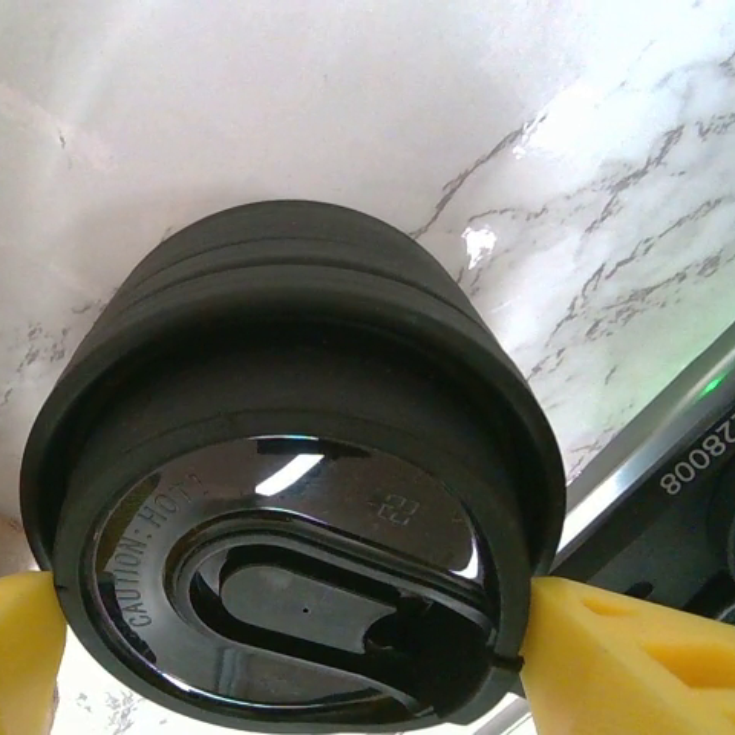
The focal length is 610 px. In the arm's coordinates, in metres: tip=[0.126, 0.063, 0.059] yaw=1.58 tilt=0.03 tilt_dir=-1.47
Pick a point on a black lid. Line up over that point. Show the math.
Black lid: at (287, 567)
Where the gripper would land: (289, 601)
Offset right in the image ≈ 0.000 m
Offset up in the image ≈ 0.010 m
Image right, in the arm's axes = (cos(yaw), sin(yaw)) = (cos(1.58), sin(1.58)) = (-0.009, 1.000)
Image up, in the arm's axes = (-sin(yaw), cos(yaw)) = (-1.000, -0.009)
Move = offset right × image right + offset up × image up = 0.000 × (-0.009, 1.000) + 0.010 × (-1.000, -0.009) = (-0.010, 0.000) m
New position = tip + move = (0.126, 0.063) + (-0.010, 0.000) = (0.116, 0.063) m
Distance to move = √((-0.010)² + 0.000²) = 0.010 m
Lined up before moving (within 0.02 m)? 0.010 < 0.02, so yes
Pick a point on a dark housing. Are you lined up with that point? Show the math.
Dark housing: at (720, 444)
Where the gripper would land: (289, 601)
Offset right in the image ≈ 0.101 m
Offset up in the image ≈ -0.005 m (measured parallel to the ground, though from here the point appears above the landing spot)
Image right, in the arm's axes = (cos(yaw), sin(yaw)) = (cos(1.58), sin(1.58)) = (-0.009, 1.000)
Image up, in the arm's axes = (-sin(yaw), cos(yaw)) = (-1.000, -0.009)
Move = offset right × image right + offset up × image up = 0.101 × (-0.009, 1.000) + (-0.005) × (-1.000, -0.009) = (0.004, 0.101) m
New position = tip + move = (0.126, 0.063) + (0.004, 0.101) = (0.130, 0.164) m
Distance to move = √(0.004² + 0.101²) = 0.101 m
Lined up (within 0.02 m)? 0.101 ≥ 0.02, so no
